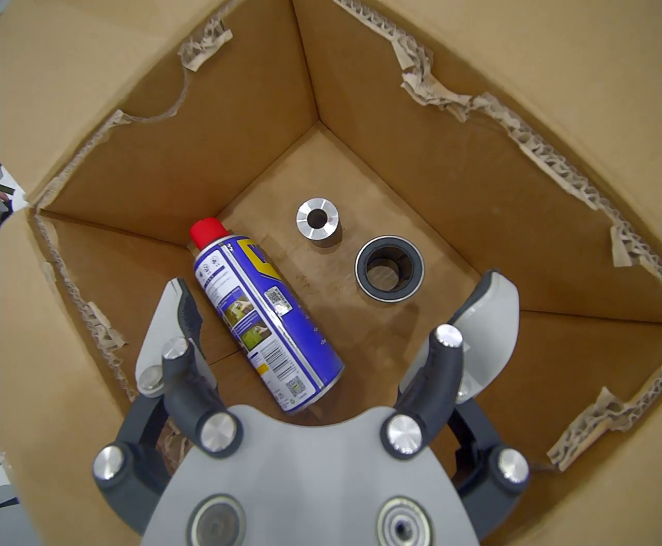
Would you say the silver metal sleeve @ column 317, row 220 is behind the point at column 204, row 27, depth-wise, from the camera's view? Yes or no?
Yes.
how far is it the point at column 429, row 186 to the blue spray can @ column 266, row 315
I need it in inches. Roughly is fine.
7 inches.
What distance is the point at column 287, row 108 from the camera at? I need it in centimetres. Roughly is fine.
24 centimetres.
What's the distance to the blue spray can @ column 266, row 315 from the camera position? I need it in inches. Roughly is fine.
8 inches.
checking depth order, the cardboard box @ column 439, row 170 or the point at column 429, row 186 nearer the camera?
The cardboard box @ column 439, row 170.
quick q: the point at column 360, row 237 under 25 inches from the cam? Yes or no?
Yes.
